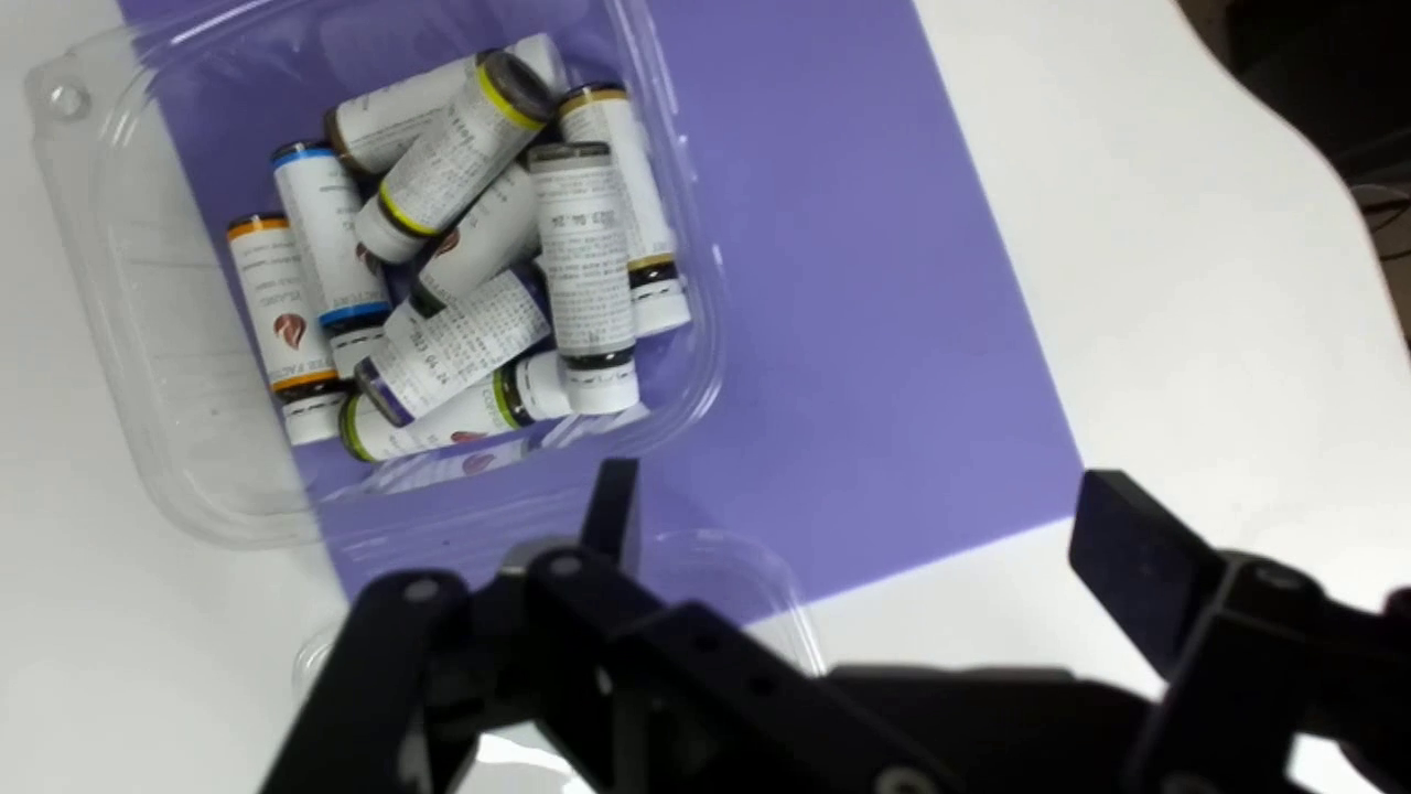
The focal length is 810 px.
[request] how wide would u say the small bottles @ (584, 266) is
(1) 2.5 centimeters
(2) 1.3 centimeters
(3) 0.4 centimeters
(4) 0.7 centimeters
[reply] 1
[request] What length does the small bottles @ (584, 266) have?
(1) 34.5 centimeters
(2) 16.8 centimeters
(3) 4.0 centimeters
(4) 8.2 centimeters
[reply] 4
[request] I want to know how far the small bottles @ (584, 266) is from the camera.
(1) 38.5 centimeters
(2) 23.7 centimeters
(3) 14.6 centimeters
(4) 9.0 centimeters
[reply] 2
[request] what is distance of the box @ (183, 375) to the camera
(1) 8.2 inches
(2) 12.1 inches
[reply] 2
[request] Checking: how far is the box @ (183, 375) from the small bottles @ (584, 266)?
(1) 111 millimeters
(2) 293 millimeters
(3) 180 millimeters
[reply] 3
